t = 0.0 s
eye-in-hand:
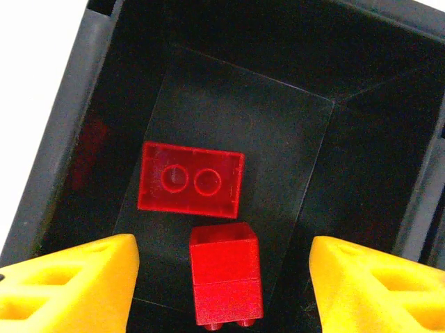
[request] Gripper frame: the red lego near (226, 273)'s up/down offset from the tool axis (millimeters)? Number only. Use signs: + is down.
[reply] 32
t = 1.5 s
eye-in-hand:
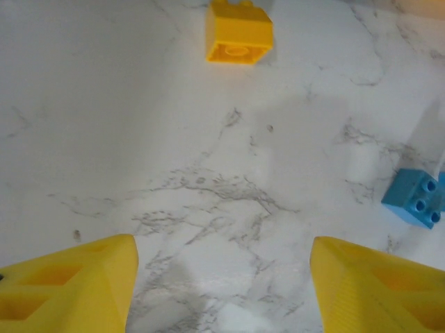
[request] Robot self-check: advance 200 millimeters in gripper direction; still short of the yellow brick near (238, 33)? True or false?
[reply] false
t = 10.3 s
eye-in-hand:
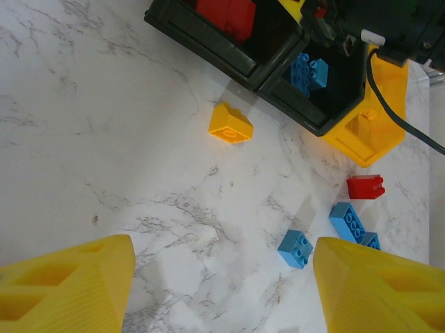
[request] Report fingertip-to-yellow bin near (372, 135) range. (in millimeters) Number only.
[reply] 384
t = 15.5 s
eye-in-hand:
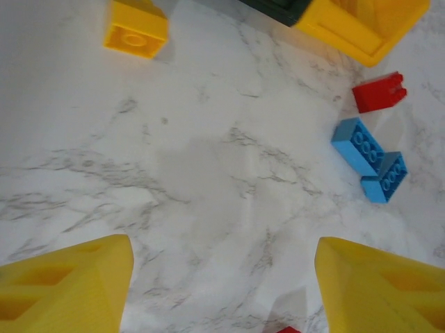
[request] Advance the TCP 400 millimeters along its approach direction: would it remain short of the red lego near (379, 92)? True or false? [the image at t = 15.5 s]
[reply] false
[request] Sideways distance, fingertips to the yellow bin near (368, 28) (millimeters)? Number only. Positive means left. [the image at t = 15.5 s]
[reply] -132
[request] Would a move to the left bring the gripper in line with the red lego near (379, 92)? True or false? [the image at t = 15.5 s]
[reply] false
